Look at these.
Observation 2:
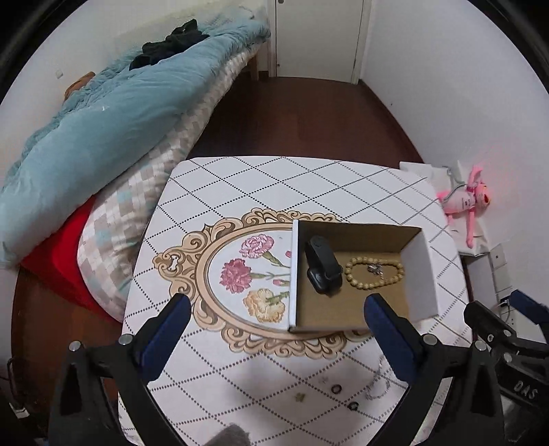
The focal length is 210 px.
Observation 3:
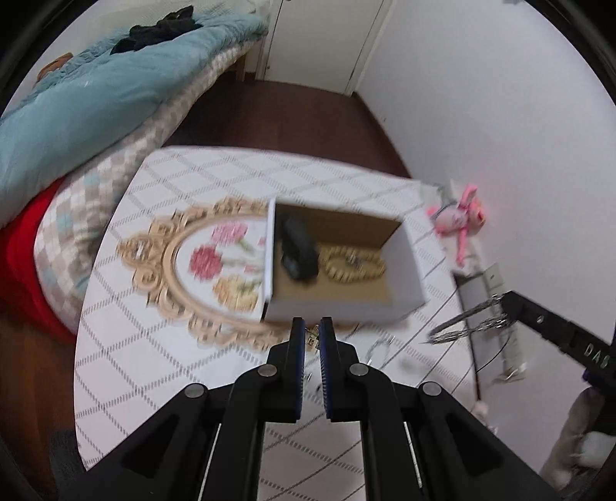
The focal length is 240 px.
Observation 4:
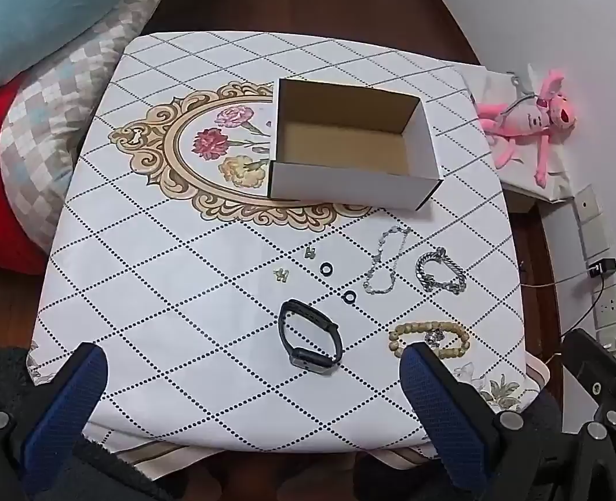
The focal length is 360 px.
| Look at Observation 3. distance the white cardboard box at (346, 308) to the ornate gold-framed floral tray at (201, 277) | 17.1 cm. |
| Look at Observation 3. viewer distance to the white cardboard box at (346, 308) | 22.8 cm. |
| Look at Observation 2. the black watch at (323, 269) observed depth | 23.5 cm. |
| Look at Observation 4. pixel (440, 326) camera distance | 36.0 cm. |
